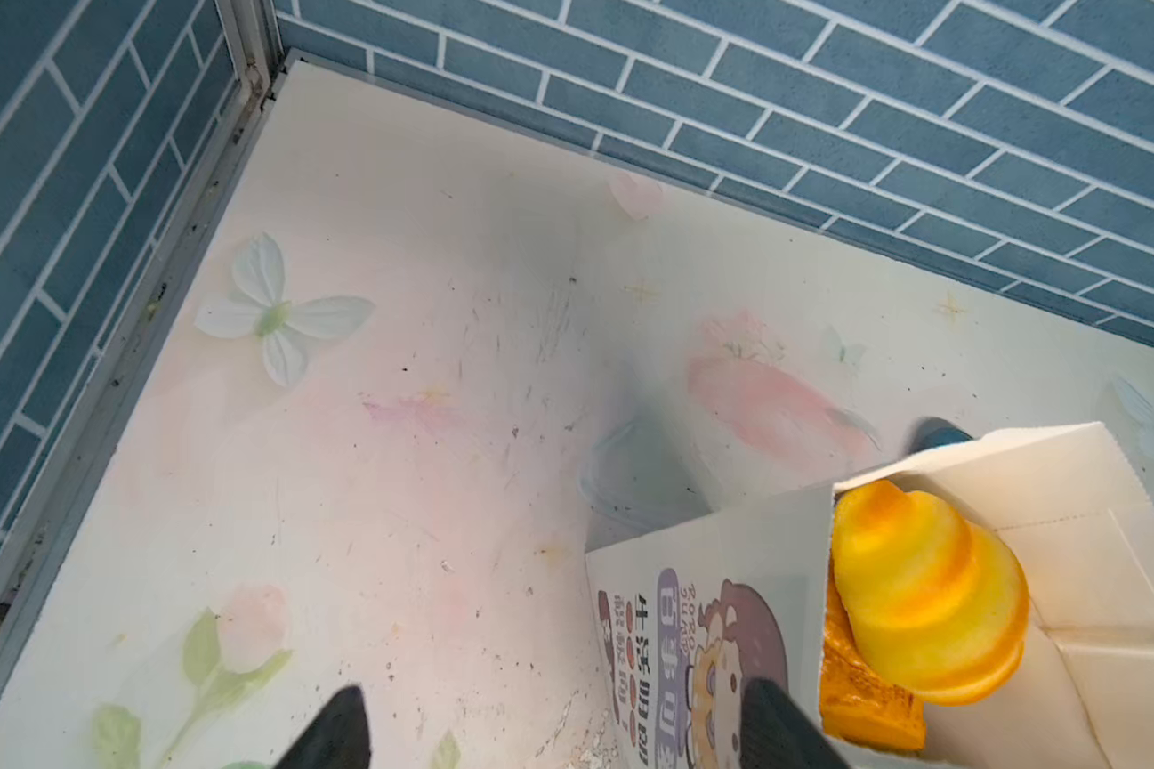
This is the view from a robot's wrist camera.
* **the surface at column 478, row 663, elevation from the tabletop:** 0.0 centimetres.
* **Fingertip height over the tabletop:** 30.8 centimetres.
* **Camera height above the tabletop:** 41.1 centimetres.
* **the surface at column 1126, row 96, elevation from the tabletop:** 19.6 centimetres.
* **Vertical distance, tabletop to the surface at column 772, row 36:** 14.5 centimetres.
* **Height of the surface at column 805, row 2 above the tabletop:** 17.4 centimetres.
